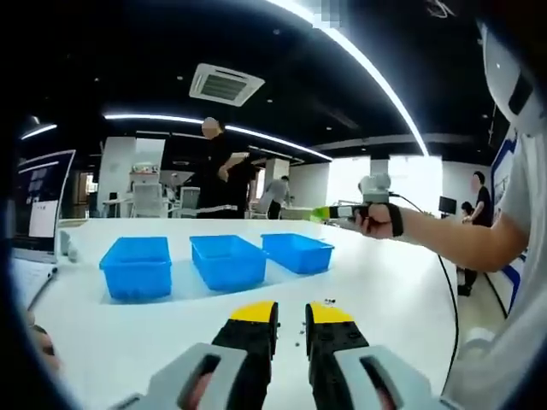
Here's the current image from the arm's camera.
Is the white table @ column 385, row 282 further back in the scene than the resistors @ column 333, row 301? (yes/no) Yes
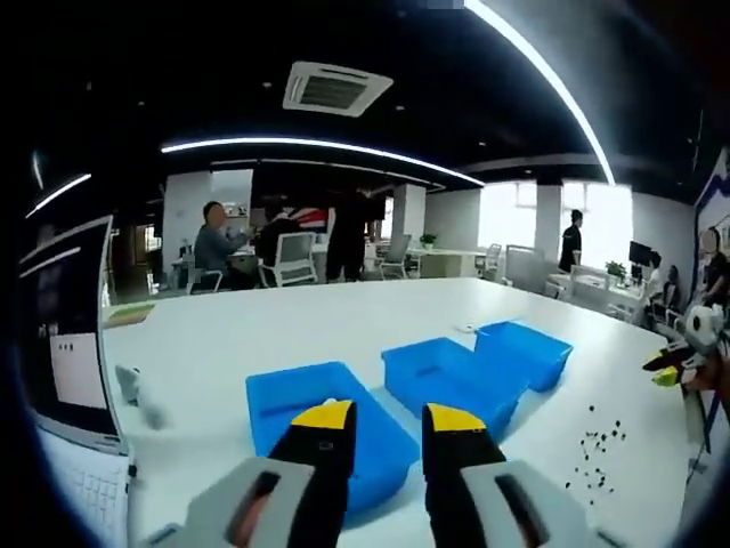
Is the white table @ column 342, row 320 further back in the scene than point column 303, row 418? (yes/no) Yes
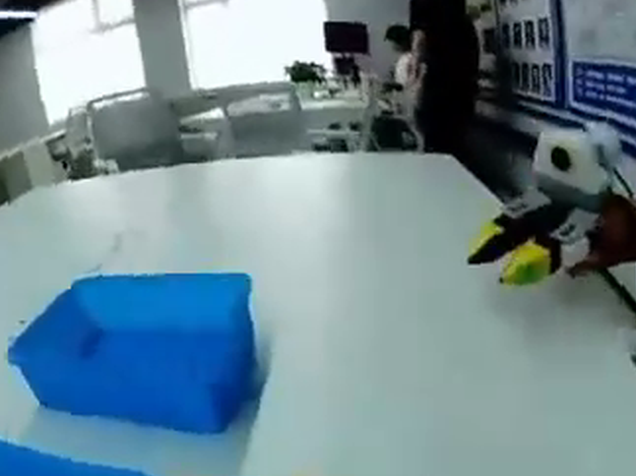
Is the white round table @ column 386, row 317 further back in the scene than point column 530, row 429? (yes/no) Yes
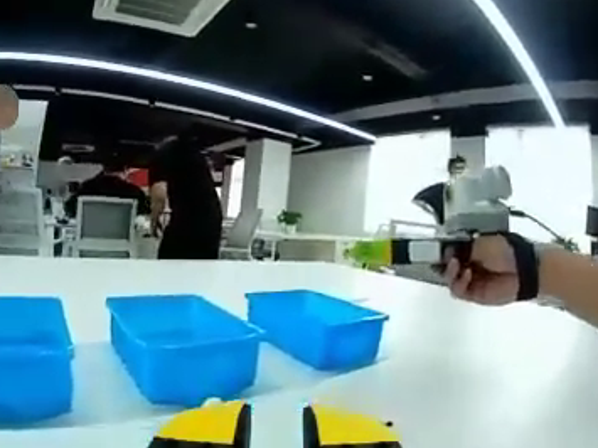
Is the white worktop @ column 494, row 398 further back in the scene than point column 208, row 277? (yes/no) No
